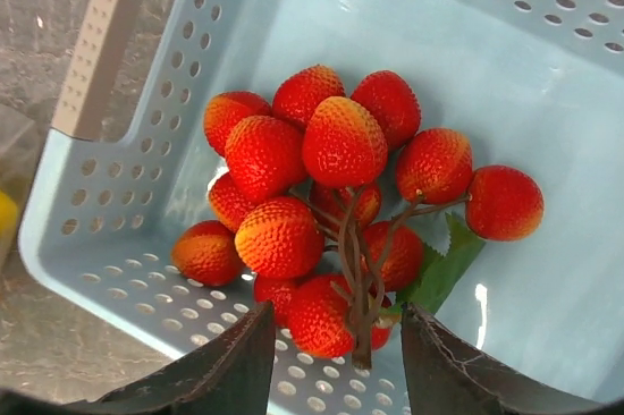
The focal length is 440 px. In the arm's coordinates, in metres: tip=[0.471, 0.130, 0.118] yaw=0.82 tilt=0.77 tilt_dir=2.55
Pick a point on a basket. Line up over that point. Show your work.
Basket: at (573, 85)
Spot straight below the gripper: (349, 289)
Offset right in the image: about 0.103 m
Offset up in the image: about 0.093 m
Image right, in the arm's axes = (cos(yaw), sin(yaw)) = (cos(0.82), sin(0.82)) = (0.682, 0.731)
Image up, in the arm's axes = (-sin(yaw), cos(yaw)) = (-0.731, 0.682)
Move = offset right * image right + offset up * image up = 0.103 * (0.682, 0.731) + 0.093 * (-0.731, 0.682) = (0.002, 0.139) m
New position = tip + move = (0.471, 0.130) + (0.002, 0.139) = (0.473, 0.269) m
Distance to move = sqrt(0.002^2 + 0.139^2) = 0.139 m
Lined up already (within 0.02 m)? 0.139 >= 0.02, so no
